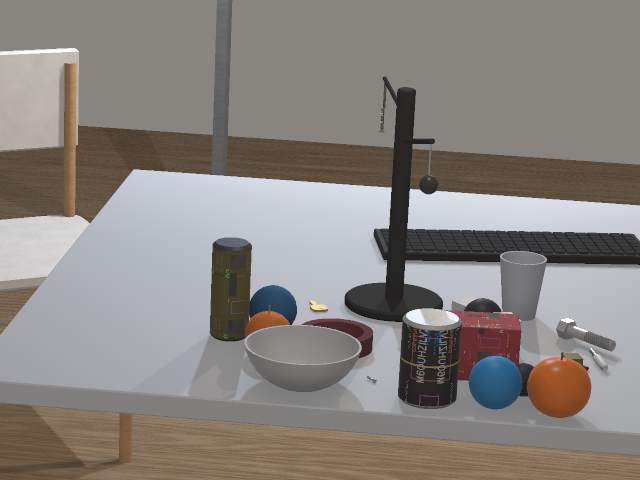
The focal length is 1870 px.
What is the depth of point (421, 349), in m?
2.30
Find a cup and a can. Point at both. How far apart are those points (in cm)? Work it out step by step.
Cup: at (521, 282), depth ≈ 264.5 cm
Can: at (230, 288), depth ≈ 250.3 cm
Offset across the image ≈ 40.6 cm
Depth offset = 264.5 - 250.3 = 14.2 cm
Total distance = √(offset across the image² + depth offset²) = √(40.6² + 14.2²) = 43.0 cm
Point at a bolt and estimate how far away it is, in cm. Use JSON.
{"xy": [576, 332], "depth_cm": 258.4}
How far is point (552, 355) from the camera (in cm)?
253.6
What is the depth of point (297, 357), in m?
2.44
